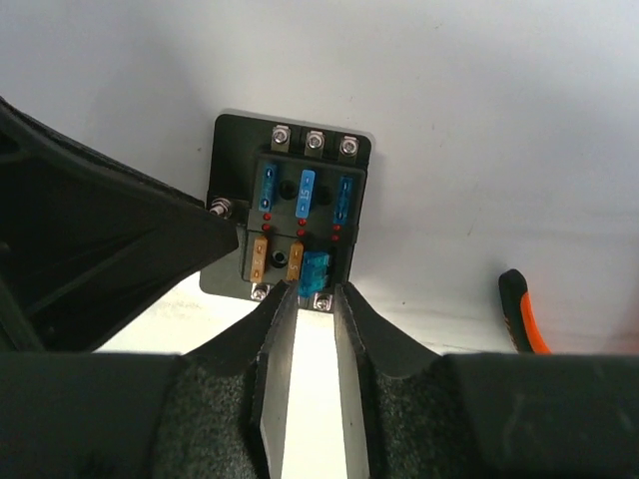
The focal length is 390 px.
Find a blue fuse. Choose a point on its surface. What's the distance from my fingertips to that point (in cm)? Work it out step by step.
Where the fingertips would meet: pixel (307, 289), depth ≈ 14.9 cm
Blue fuse: pixel (270, 177), depth ≈ 16.2 cm
Ahead = object depth - fingertip depth = 16.2 - 14.9 = 1.3 cm
Right of the fingertips ≈ -1.6 cm
Down from the fingertips ≈ -4.5 cm
Straight-line distance = √(ahead² + right² + down²) = √(1.3² + (-1.6)² + (-4.5)²) = 4.9 cm
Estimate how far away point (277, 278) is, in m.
0.179
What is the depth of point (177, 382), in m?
0.039
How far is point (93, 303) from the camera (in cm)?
12.9
